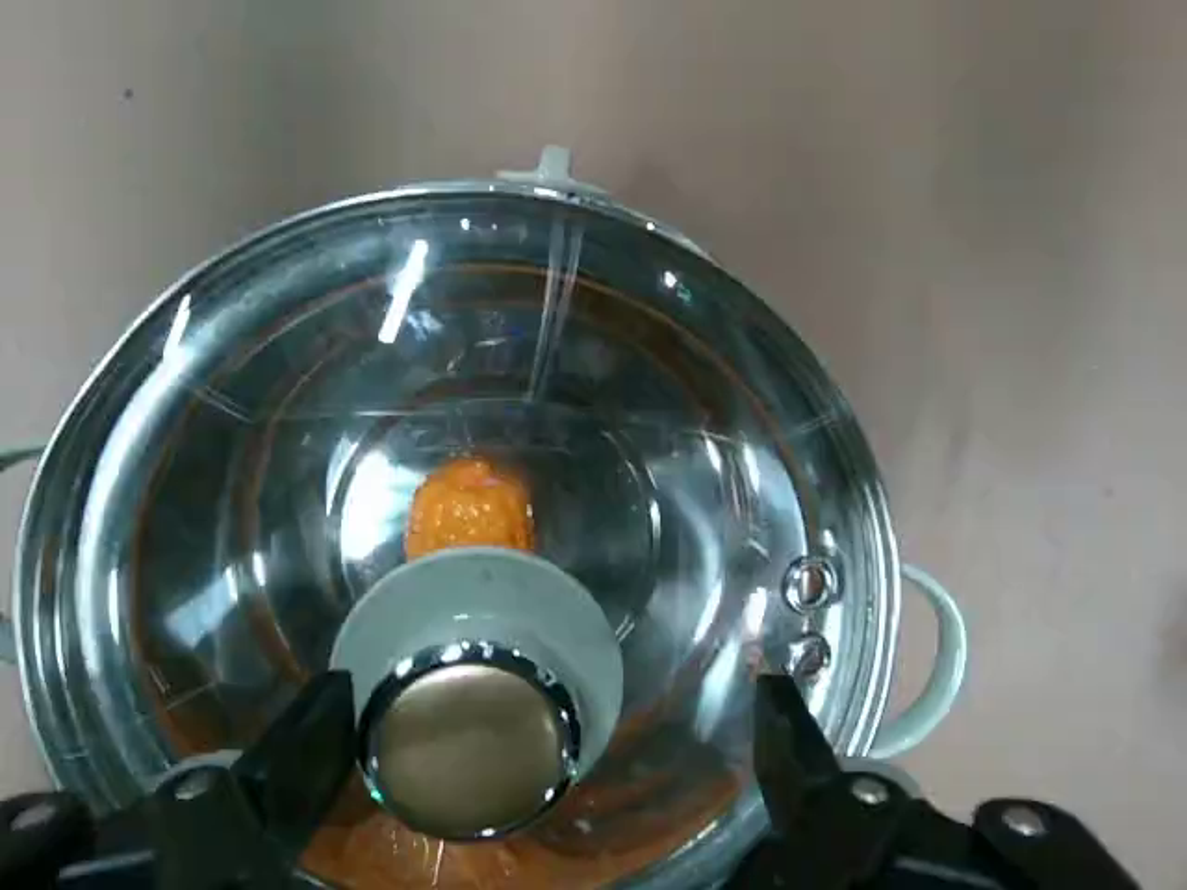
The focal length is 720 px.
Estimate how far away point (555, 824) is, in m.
0.21
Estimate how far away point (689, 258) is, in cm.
19.1
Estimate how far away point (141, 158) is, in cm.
29.6
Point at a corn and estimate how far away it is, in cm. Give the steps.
Pixel: (468, 512)
Edges: (410, 511), (529, 500)
Span in pixels = √((529 - 410)² + (511 - 500)²) = 120 px
Actual span ≈ 3.8 cm
Distance from the camera = focal length × actual span / span in pixels = 720 × 3.8 / 120 = 22.8 cm
